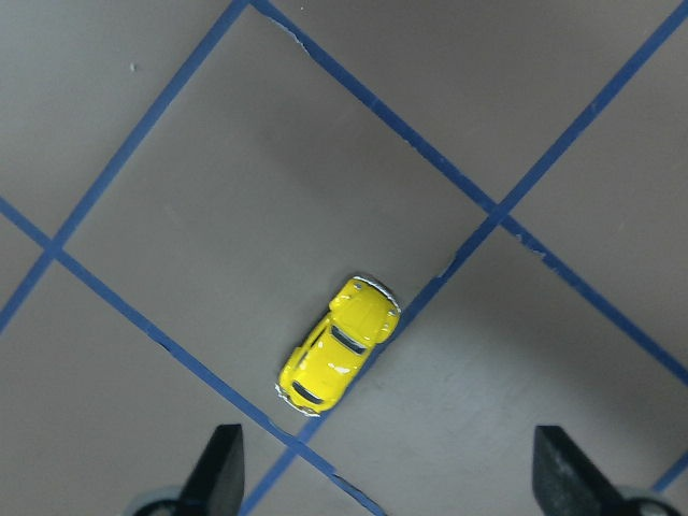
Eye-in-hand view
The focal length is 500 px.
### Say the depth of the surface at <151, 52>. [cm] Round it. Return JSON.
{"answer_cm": 34}

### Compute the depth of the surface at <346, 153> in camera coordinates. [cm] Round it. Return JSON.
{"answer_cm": 34}

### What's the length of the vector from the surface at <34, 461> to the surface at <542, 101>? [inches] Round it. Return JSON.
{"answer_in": 18}

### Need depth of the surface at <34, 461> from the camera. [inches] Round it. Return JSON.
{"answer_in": 15}

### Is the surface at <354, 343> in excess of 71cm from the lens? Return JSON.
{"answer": false}

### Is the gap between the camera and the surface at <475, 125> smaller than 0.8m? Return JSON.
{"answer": true}

